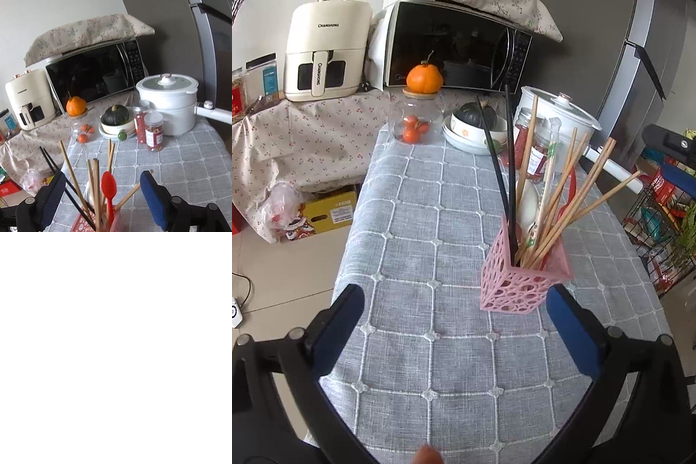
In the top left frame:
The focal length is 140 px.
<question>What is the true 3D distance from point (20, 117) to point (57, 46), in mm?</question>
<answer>Approximately 392 mm.</answer>
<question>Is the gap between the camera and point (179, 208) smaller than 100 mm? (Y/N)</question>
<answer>Y</answer>
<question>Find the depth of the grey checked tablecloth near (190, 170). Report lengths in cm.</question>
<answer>Maybe 32.0 cm.</answer>
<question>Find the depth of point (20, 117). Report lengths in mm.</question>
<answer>Looks like 568 mm.</answer>
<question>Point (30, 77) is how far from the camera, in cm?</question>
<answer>It's roughly 53.8 cm from the lens.</answer>
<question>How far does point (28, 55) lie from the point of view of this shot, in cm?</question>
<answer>40.4 cm, roughly.</answer>
